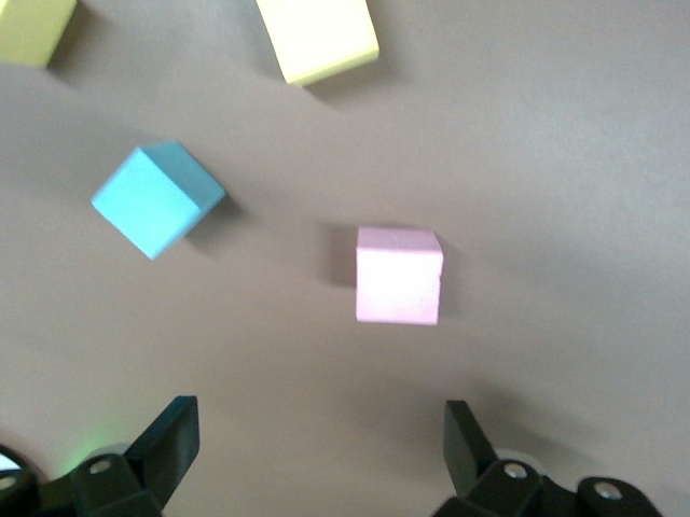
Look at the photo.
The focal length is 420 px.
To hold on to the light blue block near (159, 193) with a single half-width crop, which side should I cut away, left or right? right
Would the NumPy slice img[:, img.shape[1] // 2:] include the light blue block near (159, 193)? no
